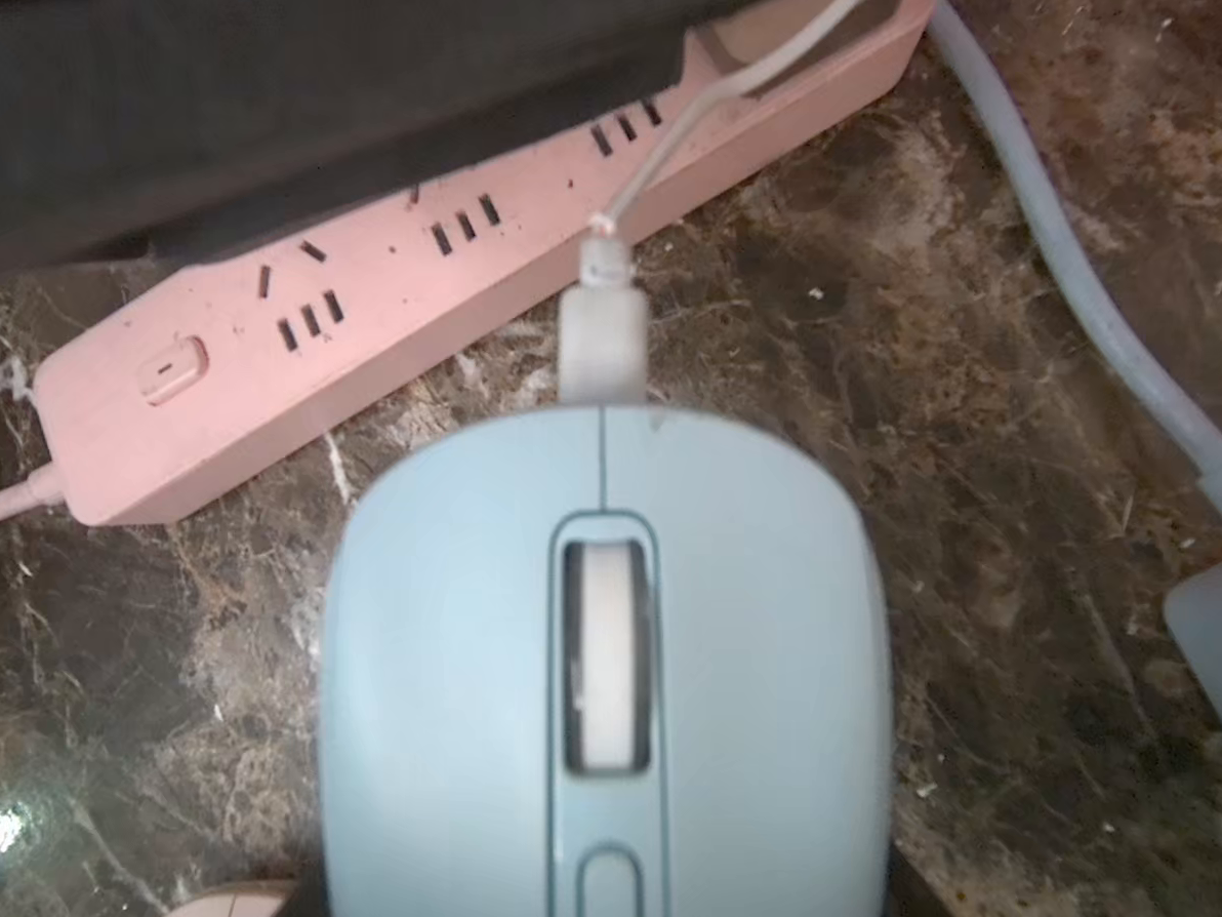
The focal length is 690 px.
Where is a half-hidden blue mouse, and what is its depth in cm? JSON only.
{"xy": [609, 686], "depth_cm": 6.5}
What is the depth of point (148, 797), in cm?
18.4
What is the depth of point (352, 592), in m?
0.069
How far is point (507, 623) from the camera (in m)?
0.066
